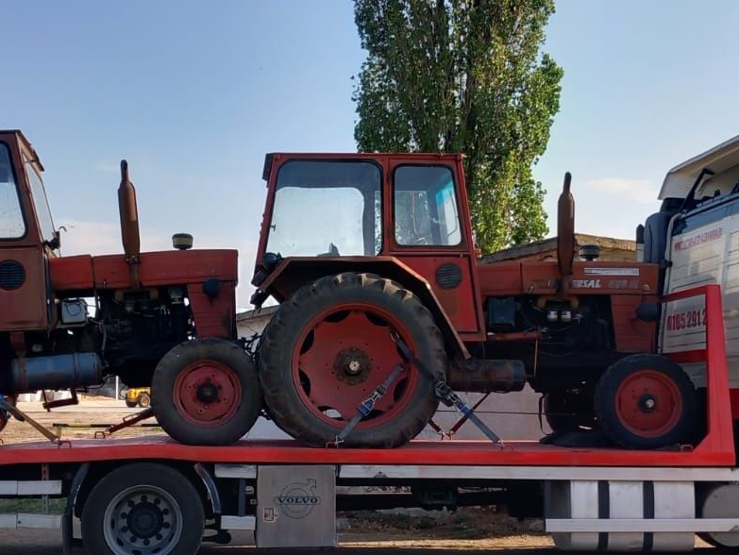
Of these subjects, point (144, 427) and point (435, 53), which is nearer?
point (144, 427)

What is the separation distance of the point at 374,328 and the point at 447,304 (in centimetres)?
70

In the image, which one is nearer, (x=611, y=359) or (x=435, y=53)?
(x=611, y=359)

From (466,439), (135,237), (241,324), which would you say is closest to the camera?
(135,237)

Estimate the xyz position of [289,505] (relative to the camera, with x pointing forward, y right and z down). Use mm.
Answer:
(8809, -645, 1832)

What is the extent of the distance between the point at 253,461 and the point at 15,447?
1901 millimetres

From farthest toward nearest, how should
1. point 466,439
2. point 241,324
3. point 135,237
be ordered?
point 241,324, point 466,439, point 135,237

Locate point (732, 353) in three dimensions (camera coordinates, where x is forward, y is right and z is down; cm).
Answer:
(967, 311, 66)

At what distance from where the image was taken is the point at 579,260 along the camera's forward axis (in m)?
10.1

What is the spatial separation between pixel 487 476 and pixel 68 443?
341 centimetres

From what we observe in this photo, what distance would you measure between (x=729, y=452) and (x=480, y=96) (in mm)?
9819

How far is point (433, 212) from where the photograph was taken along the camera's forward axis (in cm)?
945

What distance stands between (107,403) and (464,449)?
37.2 m

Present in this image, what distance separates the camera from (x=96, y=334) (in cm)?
952

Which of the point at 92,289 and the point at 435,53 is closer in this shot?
the point at 92,289

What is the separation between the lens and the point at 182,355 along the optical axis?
8961 millimetres

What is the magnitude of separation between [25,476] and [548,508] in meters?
4.29

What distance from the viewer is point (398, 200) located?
30.8 feet

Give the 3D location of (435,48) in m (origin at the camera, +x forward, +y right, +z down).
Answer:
(18.49, 1.07, -3.73)

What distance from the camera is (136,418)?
32.2ft

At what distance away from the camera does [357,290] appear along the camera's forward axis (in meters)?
8.91

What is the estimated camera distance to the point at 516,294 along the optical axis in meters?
10.00

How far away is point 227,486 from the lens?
892 centimetres
